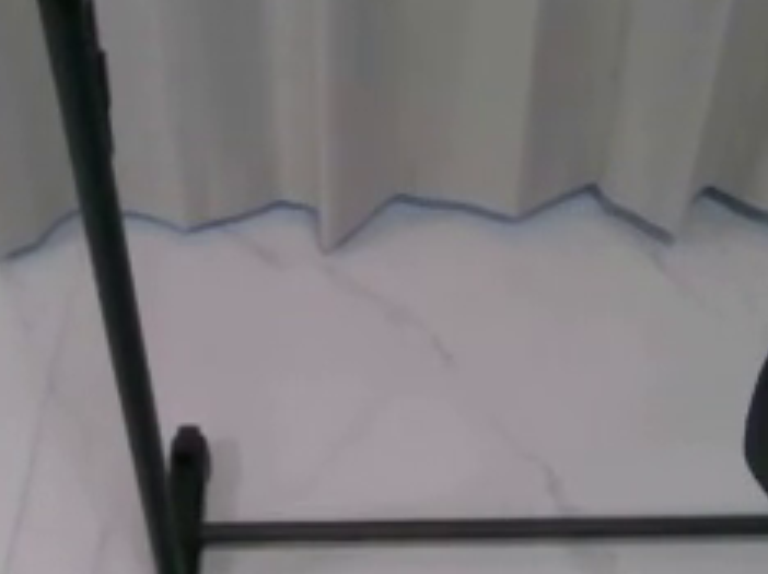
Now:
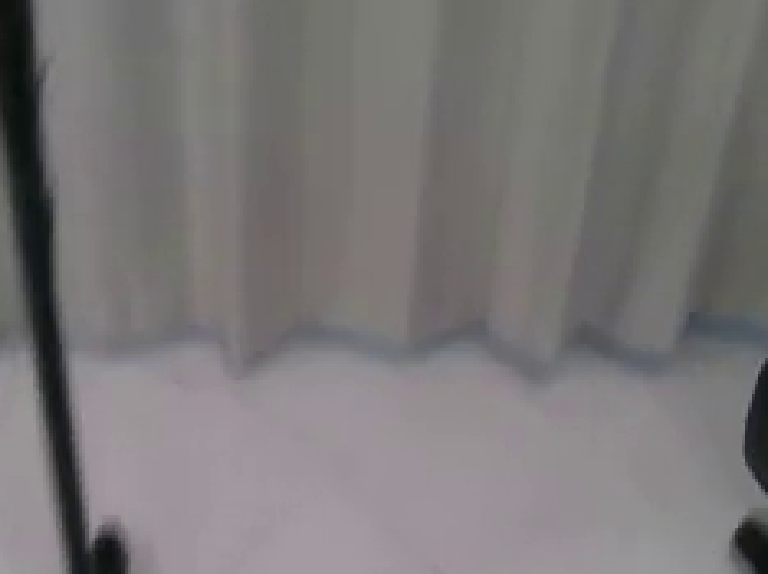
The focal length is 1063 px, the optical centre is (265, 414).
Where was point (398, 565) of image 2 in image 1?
[505, 470]
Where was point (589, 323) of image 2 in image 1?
[718, 188]
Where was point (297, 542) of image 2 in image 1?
[392, 444]
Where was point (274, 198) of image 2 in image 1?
[366, 52]
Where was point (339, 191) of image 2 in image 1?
[441, 42]
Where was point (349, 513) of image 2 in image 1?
[450, 410]
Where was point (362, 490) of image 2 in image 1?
[464, 384]
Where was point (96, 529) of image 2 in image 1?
[171, 441]
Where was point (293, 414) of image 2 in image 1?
[387, 297]
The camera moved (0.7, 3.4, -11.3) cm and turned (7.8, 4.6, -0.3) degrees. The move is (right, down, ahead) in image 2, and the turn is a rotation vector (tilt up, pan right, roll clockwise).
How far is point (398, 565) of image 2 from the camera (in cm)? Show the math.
In image 1: (505, 470)
Lens distortion: small
Corrected for the turn = (505, 470) rotated by (-7.8, -4.6, 0.3) degrees = (419, 616)
Parallax in y = 616 - 565 = 51 px
Pixels from centre = 616 - 414 = 202 px
Depth = (focal length × move down - pixels from centre × move ahead) / parallax = (1063 × 3.4 - 202 × (-11.3)) / 51 = (3614.2 - (-2282.6)) / 51 = 5896.8 / 51 = 115.6 cm
